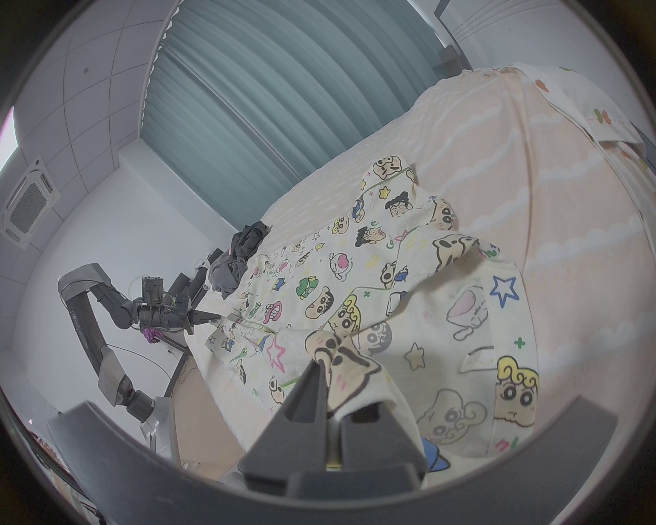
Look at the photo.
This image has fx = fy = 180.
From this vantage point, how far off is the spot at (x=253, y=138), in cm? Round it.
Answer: ~146 centimeters.
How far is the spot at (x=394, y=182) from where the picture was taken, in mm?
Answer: ~280 millimeters.
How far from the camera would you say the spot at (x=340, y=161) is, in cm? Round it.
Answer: ~93 centimeters.
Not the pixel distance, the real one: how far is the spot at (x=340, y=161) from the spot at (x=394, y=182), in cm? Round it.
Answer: ~79 centimeters.
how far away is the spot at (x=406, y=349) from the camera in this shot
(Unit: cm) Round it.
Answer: ~13 centimeters.
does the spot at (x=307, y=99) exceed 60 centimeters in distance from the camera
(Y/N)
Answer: Y.
